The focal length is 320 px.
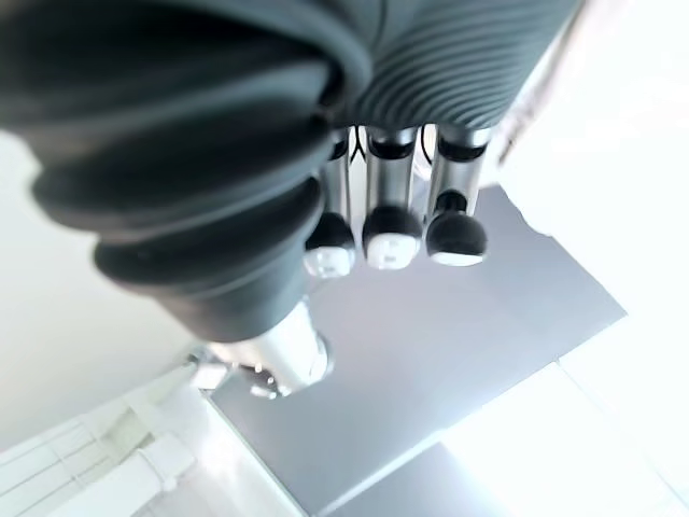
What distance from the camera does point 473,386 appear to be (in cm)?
121.0

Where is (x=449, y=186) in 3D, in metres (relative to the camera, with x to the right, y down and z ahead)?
(0.044, -0.033, 0.127)

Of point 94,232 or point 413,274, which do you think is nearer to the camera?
point 94,232

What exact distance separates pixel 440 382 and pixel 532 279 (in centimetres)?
54.3

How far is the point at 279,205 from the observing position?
0.236 feet

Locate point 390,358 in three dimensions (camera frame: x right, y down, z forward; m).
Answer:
(0.211, 0.338, 1.258)

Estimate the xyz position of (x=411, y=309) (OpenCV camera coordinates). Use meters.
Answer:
(0.303, 0.154, 1.294)

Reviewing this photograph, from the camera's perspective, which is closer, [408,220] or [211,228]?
[211,228]

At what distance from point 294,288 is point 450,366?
1.268 m

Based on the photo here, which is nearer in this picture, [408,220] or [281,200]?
[281,200]

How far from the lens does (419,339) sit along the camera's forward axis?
1265 mm

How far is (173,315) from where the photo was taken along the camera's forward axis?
0.297 ft

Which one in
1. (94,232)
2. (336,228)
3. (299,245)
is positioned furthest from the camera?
(336,228)

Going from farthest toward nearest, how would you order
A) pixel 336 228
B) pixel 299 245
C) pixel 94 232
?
pixel 336 228 > pixel 299 245 > pixel 94 232

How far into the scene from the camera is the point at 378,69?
0.064 meters

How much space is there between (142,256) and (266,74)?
4.6cm

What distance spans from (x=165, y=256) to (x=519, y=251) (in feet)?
4.808

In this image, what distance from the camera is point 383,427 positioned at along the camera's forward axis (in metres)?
1.208

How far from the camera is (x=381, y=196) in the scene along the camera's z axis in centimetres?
15.0

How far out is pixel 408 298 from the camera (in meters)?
1.306

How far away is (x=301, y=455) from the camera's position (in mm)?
1198

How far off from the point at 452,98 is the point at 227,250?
0.060 meters
